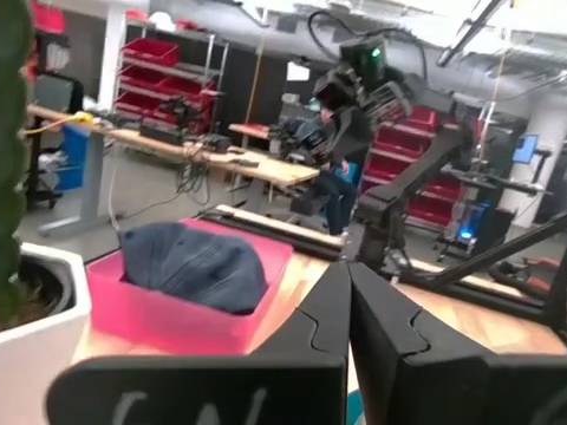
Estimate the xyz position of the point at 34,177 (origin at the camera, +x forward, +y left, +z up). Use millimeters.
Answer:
(3086, 1907, 267)

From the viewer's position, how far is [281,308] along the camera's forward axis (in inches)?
22.34

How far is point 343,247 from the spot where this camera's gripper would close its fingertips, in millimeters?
722

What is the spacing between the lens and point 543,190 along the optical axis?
3961 mm

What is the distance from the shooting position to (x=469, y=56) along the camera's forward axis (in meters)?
4.601

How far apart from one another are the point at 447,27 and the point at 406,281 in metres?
4.900

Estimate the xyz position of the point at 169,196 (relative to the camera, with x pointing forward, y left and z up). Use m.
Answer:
(3.859, 1.110, 0.155)

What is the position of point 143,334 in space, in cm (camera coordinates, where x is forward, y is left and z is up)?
(42.5, 15.1, -13.3)

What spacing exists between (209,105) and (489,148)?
3.680 meters

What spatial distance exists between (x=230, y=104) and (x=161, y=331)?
5323mm

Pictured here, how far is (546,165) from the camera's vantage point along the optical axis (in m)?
4.095

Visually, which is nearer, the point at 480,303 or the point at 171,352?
the point at 171,352

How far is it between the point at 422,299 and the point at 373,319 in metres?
0.694

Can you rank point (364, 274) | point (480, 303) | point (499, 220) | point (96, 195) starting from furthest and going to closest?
point (499, 220) → point (96, 195) → point (480, 303) → point (364, 274)

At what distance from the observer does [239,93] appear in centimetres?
542.5

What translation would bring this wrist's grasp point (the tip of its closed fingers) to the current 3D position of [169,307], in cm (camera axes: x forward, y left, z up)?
(29.9, 13.7, -7.9)

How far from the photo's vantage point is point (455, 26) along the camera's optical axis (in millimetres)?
4563

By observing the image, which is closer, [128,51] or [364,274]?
[364,274]

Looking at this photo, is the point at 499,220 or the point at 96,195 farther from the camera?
the point at 499,220

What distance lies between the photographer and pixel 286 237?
0.855 meters

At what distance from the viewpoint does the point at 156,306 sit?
0.411 meters

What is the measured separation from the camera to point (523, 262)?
2.451m

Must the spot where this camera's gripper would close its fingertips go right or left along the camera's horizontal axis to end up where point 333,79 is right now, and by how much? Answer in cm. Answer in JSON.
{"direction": "right", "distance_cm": 5.6}

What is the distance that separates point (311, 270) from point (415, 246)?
12.192 feet

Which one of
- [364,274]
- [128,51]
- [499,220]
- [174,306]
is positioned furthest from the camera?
[128,51]

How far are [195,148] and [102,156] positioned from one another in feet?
3.370

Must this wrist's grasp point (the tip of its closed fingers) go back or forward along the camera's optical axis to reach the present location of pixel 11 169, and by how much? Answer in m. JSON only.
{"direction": "forward", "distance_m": 0.097}
